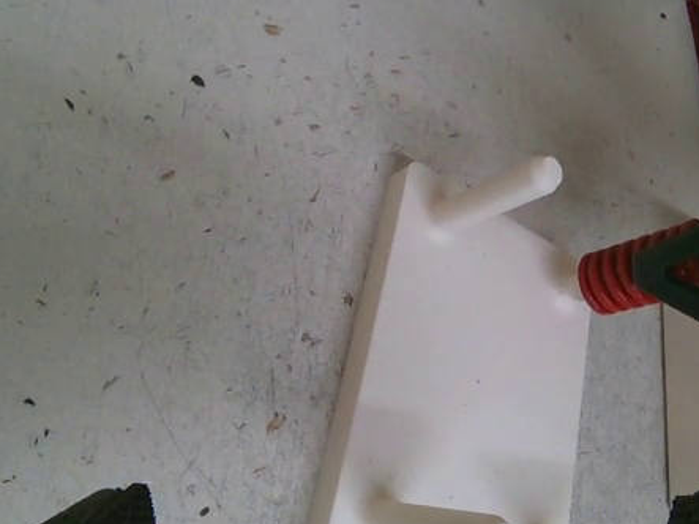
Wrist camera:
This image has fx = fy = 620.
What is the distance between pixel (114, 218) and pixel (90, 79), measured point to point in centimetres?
Somewhere around 4.6 centimeters.
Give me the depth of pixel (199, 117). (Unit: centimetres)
About 22.6 centimeters.
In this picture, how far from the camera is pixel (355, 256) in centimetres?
Close to 24.6 centimeters.
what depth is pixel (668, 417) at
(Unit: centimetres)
That's 32.8 centimeters.
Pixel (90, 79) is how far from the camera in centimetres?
Around 21.0 centimeters.
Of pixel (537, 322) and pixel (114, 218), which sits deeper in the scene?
I think pixel (537, 322).
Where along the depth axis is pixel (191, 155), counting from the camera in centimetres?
Estimated at 22.2 centimeters.
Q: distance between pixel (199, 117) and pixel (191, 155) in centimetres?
I get 1.5 centimeters.
